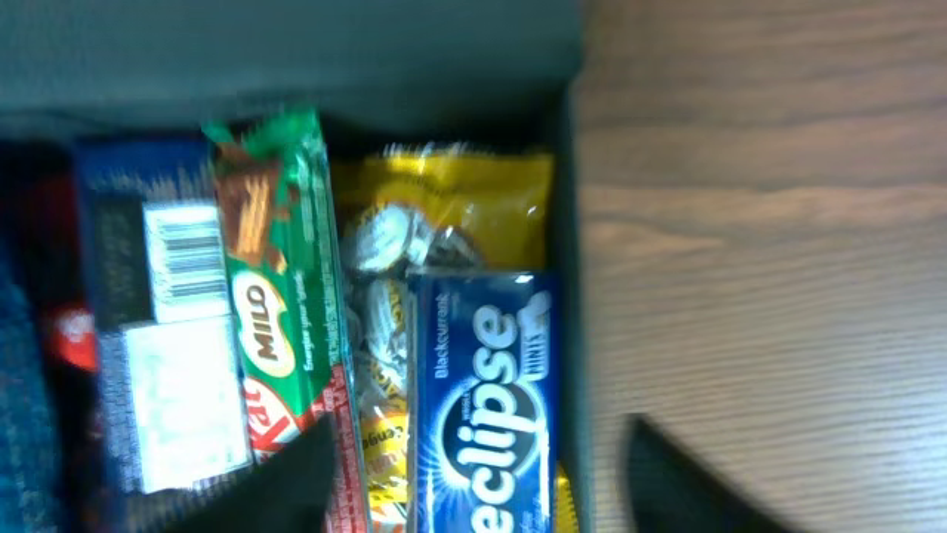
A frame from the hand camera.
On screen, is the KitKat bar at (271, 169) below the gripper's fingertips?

No.

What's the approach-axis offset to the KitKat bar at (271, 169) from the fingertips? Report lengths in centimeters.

5.1 cm.

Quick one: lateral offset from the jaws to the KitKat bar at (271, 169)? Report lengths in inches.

Left 2.1 in.

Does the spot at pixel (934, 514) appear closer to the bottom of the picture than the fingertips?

Yes.

